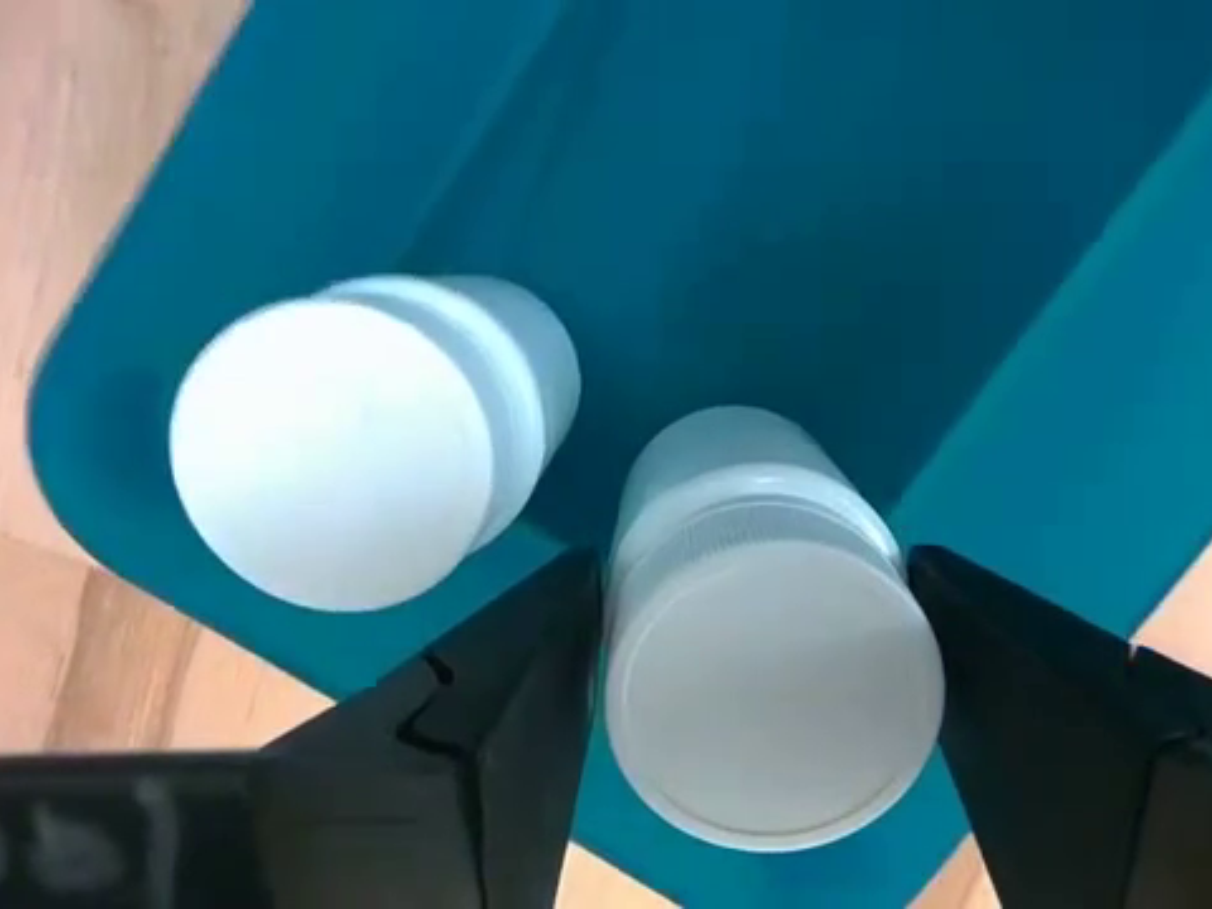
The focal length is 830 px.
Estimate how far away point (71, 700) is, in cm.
17.2
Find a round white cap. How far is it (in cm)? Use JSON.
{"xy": [332, 438], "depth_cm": 8.9}
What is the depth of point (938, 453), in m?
0.165
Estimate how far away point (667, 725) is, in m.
0.083
